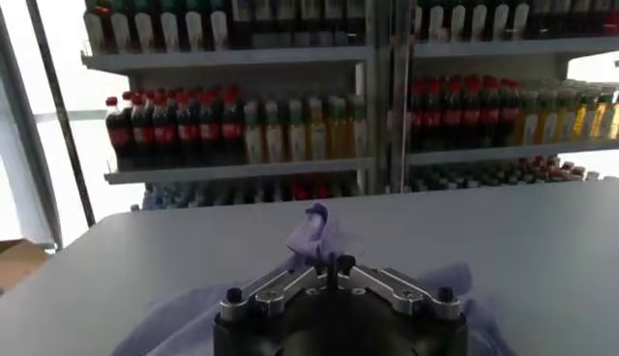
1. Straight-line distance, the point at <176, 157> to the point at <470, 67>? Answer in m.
Approx. 1.279m
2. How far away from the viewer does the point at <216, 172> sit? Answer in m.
Approx. 1.056m
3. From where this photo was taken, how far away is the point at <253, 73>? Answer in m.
Approx. 1.320m
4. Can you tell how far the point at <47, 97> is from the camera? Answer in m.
Approx. 1.584m
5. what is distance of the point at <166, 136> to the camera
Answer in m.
Approx. 1.027m
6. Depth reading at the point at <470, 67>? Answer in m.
Approx. 1.403m
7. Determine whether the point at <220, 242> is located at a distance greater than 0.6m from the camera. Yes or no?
No
